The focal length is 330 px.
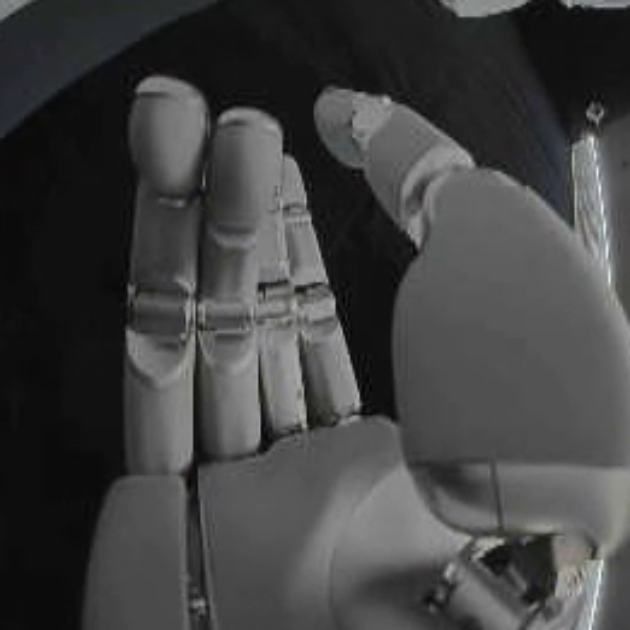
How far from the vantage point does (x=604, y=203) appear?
6.301ft

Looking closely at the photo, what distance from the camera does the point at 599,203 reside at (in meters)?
1.963

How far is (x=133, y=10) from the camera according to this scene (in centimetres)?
19.9

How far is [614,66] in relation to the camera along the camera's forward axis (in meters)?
1.649

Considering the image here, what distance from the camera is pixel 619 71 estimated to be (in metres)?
1.650
